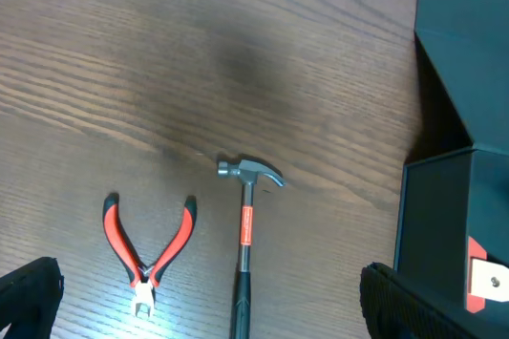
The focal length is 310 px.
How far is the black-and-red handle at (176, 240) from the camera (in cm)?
27.6
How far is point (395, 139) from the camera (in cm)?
32.8
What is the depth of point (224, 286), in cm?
28.6
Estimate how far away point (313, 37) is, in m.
0.341
